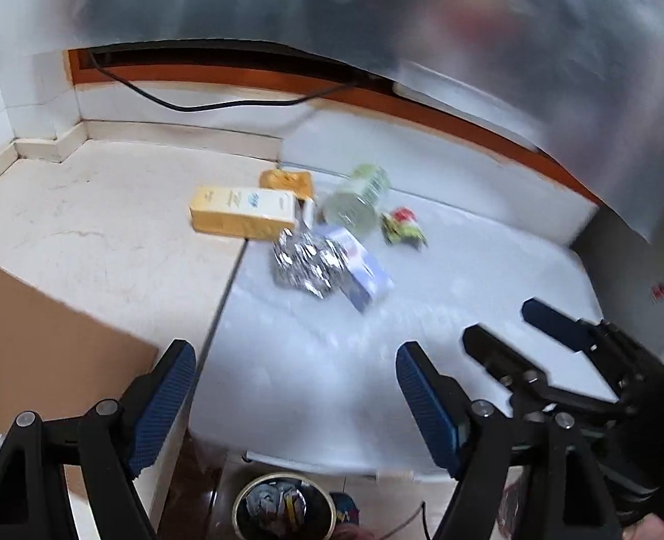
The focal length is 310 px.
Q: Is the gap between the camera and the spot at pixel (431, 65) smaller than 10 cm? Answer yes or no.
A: No
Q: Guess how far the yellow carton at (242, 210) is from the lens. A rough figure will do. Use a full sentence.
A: Looking through the camera, the yellow carton at (242, 210) is about 33 cm away.
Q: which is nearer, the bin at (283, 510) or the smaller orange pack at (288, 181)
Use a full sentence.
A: Out of the bin at (283, 510) and the smaller orange pack at (288, 181), closest to the camera is the smaller orange pack.
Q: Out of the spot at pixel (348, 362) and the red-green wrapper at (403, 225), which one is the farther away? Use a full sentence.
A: Seen from the camera, of the spot at pixel (348, 362) and the red-green wrapper at (403, 225) the further one is the red-green wrapper at (403, 225).
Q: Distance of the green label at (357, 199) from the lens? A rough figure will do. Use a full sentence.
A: Looking through the camera, the green label at (357, 199) is about 35 cm away.
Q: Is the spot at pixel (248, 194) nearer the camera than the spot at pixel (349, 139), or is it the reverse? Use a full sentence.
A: Between the spot at pixel (248, 194) and the spot at pixel (349, 139), the one more in the foreground is the spot at pixel (248, 194).
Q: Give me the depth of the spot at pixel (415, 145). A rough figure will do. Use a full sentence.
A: The depth of the spot at pixel (415, 145) is 43 cm.
